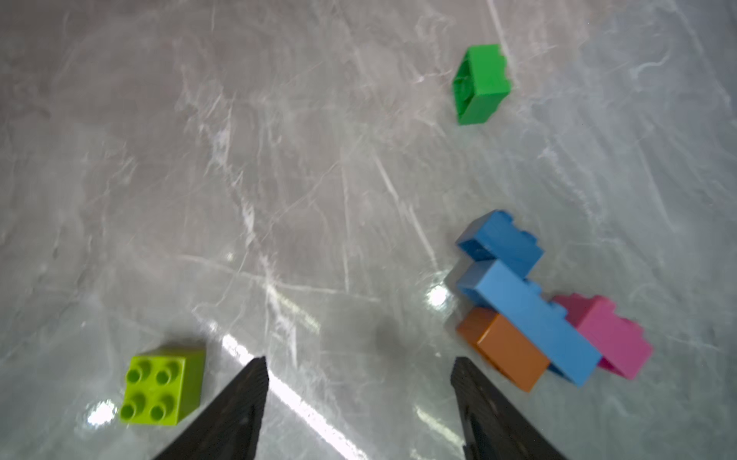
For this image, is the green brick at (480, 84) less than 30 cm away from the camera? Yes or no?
yes
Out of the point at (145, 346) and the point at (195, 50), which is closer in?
the point at (145, 346)
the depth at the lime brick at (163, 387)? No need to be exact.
14 cm
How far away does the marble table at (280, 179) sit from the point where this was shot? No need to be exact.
18 cm
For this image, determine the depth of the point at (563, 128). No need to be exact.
18 cm
